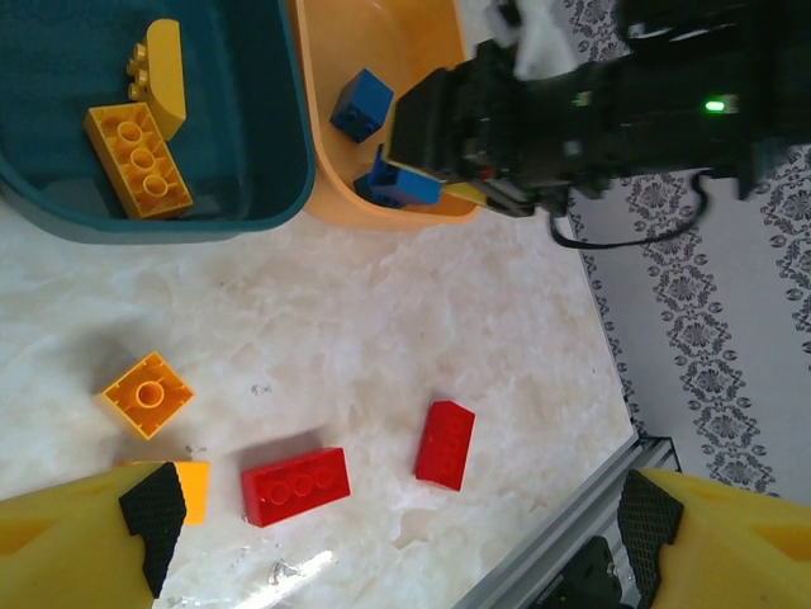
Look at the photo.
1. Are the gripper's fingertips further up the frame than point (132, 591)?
Yes.
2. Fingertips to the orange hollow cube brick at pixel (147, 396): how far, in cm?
It measures 20.3 centimeters.
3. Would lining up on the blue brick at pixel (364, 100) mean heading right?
No.
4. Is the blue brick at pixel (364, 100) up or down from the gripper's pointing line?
For pointing at the blue brick at pixel (364, 100), the required vertical shift in the end effector's frame is up.
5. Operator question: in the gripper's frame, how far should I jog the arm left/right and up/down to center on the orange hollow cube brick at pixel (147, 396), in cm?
It's 12.8 centimeters to the left and 7.8 centimeters down.
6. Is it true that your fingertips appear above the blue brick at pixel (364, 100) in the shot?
No.
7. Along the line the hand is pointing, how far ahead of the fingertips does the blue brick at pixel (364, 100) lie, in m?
0.344 meters more.
